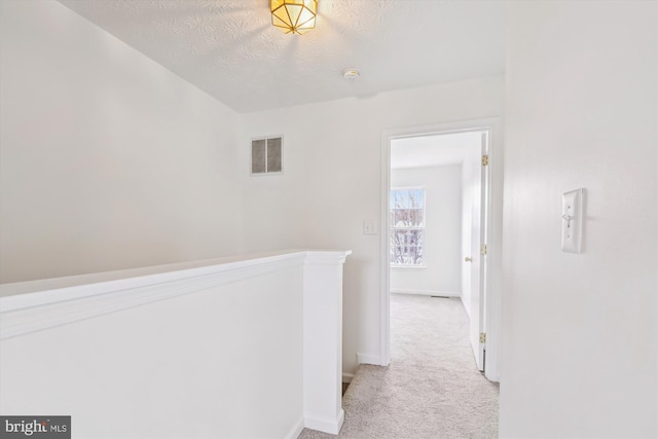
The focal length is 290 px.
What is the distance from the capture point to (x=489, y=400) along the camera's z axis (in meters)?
1.94

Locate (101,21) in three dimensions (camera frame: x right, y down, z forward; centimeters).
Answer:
(-129, -112, 162)

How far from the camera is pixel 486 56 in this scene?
194cm

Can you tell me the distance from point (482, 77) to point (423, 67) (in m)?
0.53

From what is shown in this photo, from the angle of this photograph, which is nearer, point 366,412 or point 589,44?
point 589,44

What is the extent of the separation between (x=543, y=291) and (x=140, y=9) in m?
2.18

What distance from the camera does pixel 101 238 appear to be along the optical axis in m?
1.68

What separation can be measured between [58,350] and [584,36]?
3.94ft

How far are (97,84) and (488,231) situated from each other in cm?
281

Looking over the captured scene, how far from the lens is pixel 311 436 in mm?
1616

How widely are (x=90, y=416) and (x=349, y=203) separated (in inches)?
84.2

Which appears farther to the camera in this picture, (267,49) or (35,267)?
(267,49)

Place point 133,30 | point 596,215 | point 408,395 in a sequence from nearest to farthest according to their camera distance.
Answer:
point 596,215 < point 133,30 < point 408,395

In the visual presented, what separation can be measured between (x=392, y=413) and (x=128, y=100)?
263cm

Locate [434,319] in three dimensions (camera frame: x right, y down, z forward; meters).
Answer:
(1.42, 1.34, 3.85)

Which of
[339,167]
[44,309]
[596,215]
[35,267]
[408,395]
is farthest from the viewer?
[339,167]

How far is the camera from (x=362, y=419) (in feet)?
5.78

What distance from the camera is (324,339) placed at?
165cm

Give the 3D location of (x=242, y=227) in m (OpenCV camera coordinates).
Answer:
(-0.90, 0.09, 2.96)

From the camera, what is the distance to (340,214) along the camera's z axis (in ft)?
8.55

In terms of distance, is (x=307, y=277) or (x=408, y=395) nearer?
(x=307, y=277)

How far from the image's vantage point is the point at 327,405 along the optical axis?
165 centimetres

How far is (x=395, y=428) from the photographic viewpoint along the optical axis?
1692 millimetres
